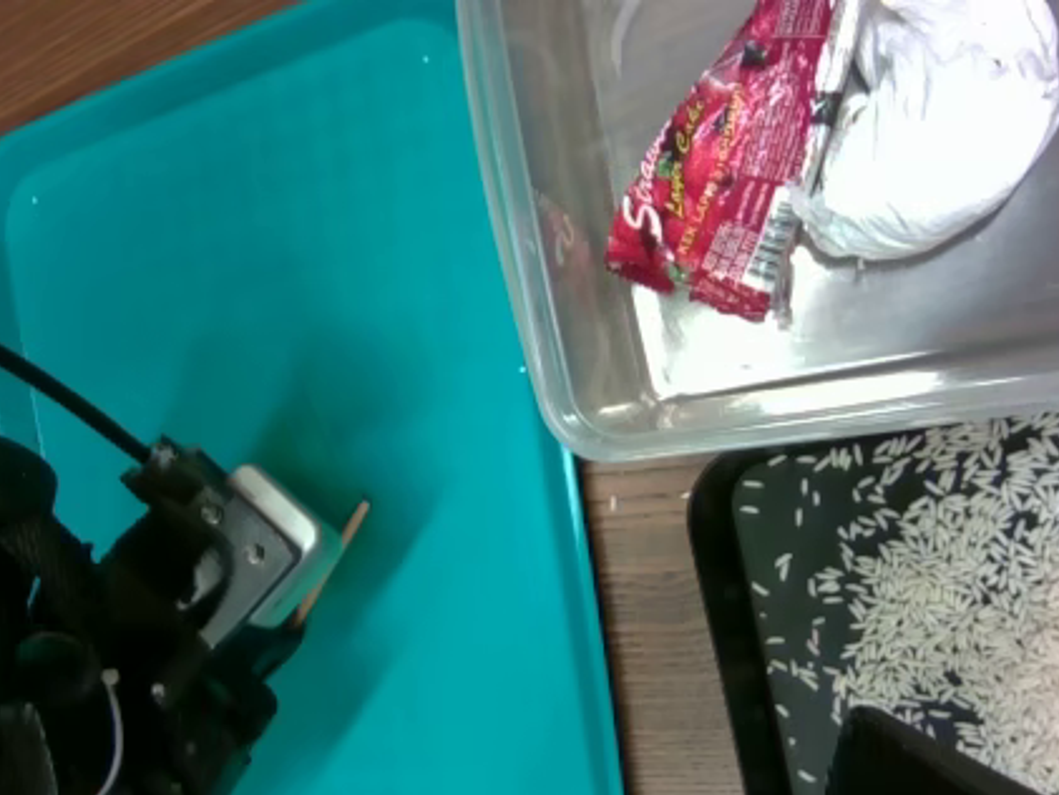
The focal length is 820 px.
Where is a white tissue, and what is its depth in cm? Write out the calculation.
Pixel: (949, 127)
Opposite edges: (852, 97), (1032, 163)
Size in the image = sqrt((1032 - 852)^2 + (163 - 97)^2) = 192 px
Actual size ≈ 5.1 cm
Depth = focal length * actual size / size in the image = 820 * 5.1 / 192 = 21.8 cm
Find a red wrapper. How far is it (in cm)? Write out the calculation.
Pixel: (703, 230)
Opposite edges: (670, 120), (806, 167)
Size in the image = sqrt((806 - 670)^2 + (167 - 120)^2) = 144 px
Actual size ≈ 4.6 cm
Depth = focal length * actual size / size in the image = 820 * 4.6 / 144 = 26.2 cm
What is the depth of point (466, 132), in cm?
32.7
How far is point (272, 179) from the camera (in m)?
0.365
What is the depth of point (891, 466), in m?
0.271
